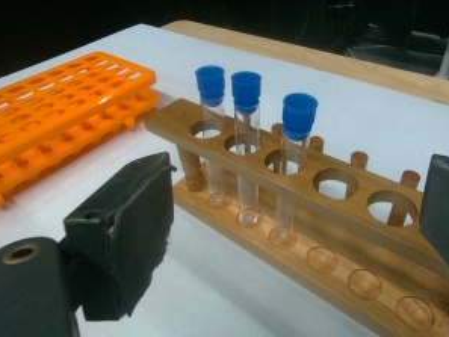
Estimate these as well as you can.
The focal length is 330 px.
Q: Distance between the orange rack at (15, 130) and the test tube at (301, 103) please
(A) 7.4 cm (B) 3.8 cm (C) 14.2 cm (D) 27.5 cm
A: (D)
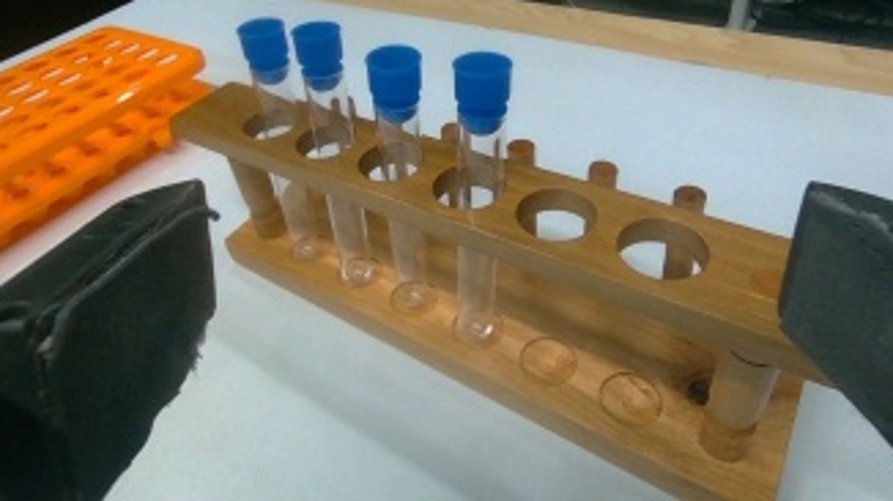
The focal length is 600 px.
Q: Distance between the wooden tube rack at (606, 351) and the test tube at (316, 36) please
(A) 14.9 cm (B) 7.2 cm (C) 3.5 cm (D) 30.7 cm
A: (A)
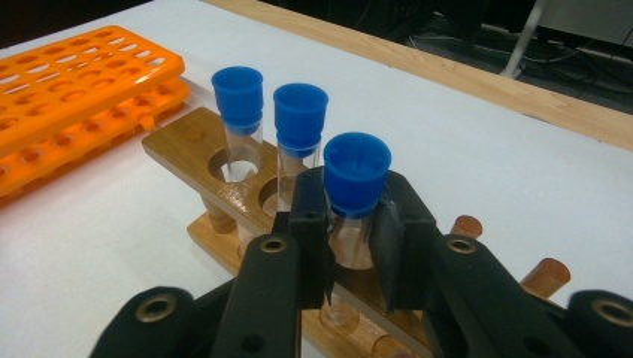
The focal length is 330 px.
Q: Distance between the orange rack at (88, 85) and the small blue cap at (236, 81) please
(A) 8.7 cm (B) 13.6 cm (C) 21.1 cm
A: (C)
